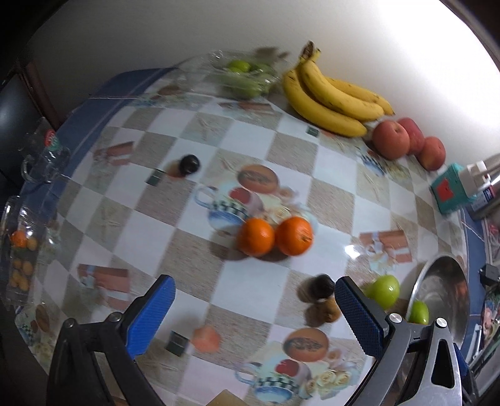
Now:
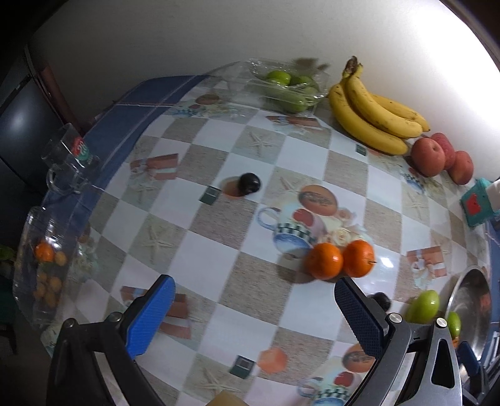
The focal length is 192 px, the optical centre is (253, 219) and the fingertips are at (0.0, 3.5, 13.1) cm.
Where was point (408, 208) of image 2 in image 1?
[364, 189]
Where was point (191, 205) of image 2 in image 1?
[138, 187]
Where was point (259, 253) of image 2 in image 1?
[193, 229]
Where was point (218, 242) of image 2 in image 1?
[157, 220]
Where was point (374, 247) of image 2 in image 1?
[317, 226]
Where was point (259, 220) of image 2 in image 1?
[196, 199]
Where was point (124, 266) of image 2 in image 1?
[81, 246]
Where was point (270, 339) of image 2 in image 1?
[202, 317]
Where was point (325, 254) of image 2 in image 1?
[252, 229]
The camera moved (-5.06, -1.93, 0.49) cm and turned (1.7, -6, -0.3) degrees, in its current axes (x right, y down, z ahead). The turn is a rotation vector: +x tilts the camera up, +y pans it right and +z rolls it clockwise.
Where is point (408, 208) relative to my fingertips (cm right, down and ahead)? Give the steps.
Same point in image 1: (364, 189)
Lens distortion: too large to triangulate
Estimated depth ≈ 21.9 cm
Right of the camera ≈ 23.4 cm
Down from the camera ≈ -1.7 cm
Offset = (right, down, depth) - fingertips = (23.4, -1.7, 21.9) - (0.0, 3.5, 13.1) = (23.4, -5.2, 8.8) cm
Between the fingers? no
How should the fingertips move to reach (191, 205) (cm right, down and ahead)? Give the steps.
Same point in image 1: (138, 187)
Lens distortion: too large to triangulate
Estimated depth ≈ 23.1 cm
Right of the camera ≈ -7.7 cm
Down from the camera ≈ -1.8 cm
Offset = (right, down, depth) - fingertips = (-7.7, -1.8, 23.1) - (0.0, 3.5, 13.1) = (-7.7, -5.3, 10.0) cm
Between the fingers? no
